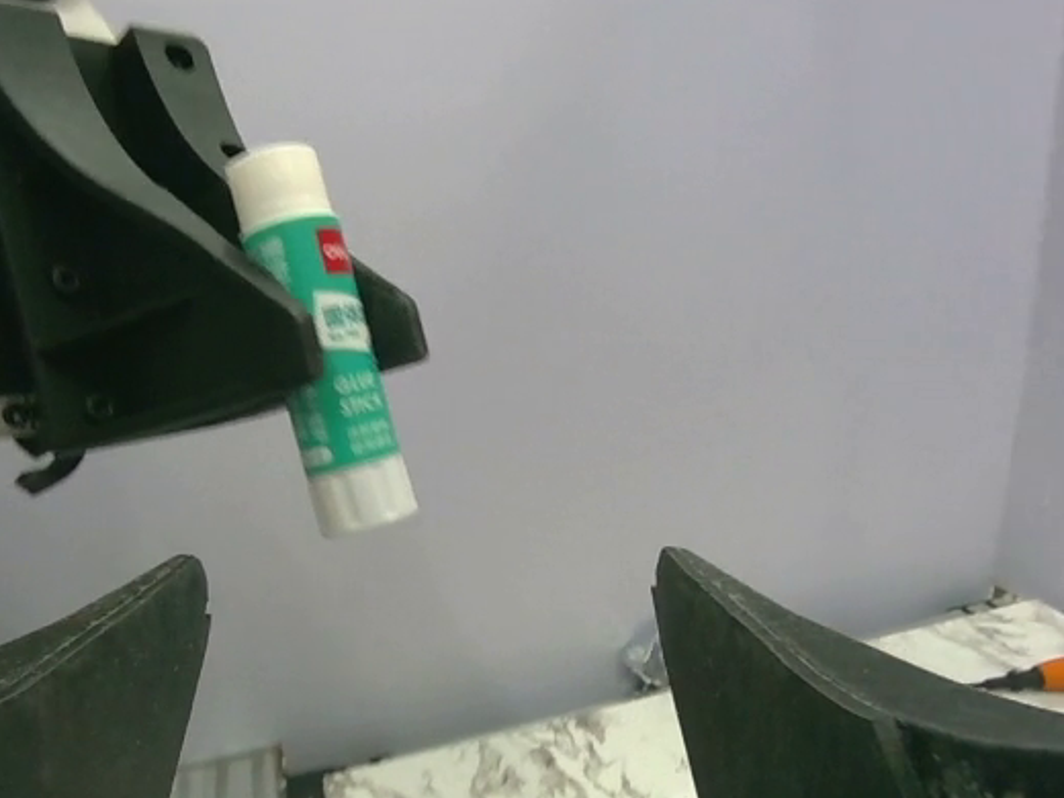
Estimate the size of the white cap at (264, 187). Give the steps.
True span: about 1.8 cm
Endpoints: (232, 196), (323, 173)
Span in pixels = sqrt((323 - 232)^2 + (196 - 173)^2) = 94 px
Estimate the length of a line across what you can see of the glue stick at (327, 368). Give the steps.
True span: about 7.4 cm
Endpoints: (267, 145), (371, 528)
Span in pixels = sqrt((371 - 267)^2 + (528 - 145)^2) = 397 px
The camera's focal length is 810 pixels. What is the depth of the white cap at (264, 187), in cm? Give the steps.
Depth = focal length * true span / span in pixels = 810 * 1.8 / 94 = 15.5 cm
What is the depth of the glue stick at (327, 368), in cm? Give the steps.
Depth = focal length * true span / span in pixels = 810 * 7.4 / 397 = 15.1 cm
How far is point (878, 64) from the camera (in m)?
0.618
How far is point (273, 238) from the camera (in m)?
0.149
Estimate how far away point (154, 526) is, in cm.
60.2
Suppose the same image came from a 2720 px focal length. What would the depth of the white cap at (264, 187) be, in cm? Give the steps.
Depth = focal length * true span / span in pixels = 2720 * 1.8 / 94 = 52.1 cm
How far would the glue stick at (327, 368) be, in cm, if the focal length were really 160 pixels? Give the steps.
Depth = focal length * true span / span in pixels = 160 * 7.4 / 397 = 3.0 cm
